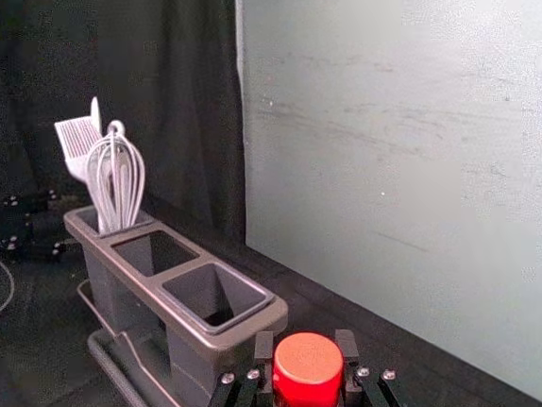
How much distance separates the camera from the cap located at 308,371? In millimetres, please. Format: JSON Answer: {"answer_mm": 135}
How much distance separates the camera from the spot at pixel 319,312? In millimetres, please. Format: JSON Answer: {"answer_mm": 468}
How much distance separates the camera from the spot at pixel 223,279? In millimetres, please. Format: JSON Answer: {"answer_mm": 271}
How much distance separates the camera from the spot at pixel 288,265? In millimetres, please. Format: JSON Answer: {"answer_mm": 1016}
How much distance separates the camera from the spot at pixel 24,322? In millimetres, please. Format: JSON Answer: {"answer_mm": 441}
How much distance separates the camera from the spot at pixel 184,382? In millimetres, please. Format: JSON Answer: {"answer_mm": 262}
